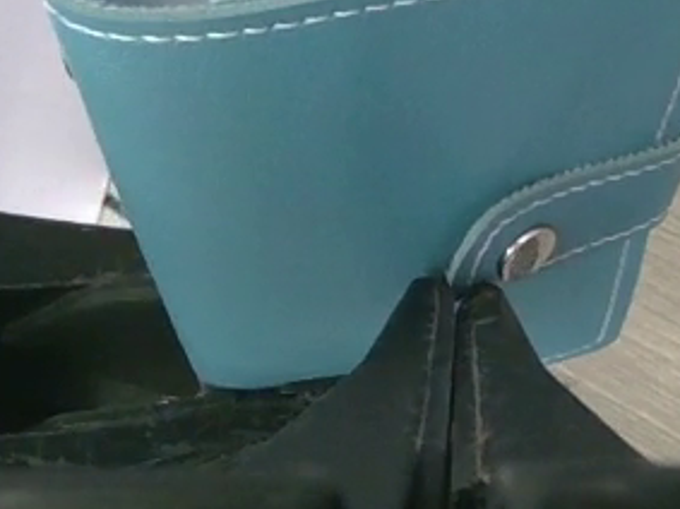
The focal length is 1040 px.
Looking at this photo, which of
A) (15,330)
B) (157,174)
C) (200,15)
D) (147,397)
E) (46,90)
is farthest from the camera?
(46,90)

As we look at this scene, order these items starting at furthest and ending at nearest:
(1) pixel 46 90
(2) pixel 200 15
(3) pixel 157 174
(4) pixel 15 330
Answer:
(1) pixel 46 90 → (4) pixel 15 330 → (3) pixel 157 174 → (2) pixel 200 15

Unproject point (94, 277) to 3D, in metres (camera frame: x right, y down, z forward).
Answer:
(-0.039, 0.003, 0.175)

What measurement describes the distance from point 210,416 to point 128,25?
80 millimetres

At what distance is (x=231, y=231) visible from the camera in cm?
12.8

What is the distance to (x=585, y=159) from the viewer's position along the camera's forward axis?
132 mm

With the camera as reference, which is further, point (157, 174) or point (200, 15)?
point (157, 174)

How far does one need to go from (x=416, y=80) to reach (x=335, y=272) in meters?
0.037

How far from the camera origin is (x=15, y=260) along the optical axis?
171 mm

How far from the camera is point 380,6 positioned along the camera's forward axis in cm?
10.1

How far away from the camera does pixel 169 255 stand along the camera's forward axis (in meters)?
0.135

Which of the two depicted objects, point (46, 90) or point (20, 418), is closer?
point (20, 418)

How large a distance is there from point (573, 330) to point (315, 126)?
0.075 meters

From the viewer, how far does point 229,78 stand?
10.4 centimetres

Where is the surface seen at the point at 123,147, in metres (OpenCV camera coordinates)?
(-0.023, -0.012, 0.116)

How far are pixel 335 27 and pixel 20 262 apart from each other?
8.9 cm

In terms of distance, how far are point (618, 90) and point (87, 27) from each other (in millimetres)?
61

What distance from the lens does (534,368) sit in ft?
0.350

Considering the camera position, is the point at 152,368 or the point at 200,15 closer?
the point at 200,15

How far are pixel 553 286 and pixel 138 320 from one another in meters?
0.070

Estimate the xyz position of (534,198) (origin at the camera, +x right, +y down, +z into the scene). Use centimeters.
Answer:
(2.5, -0.7, 13.3)

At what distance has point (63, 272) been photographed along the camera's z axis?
17.3cm

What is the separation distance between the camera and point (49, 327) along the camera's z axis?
0.177 m
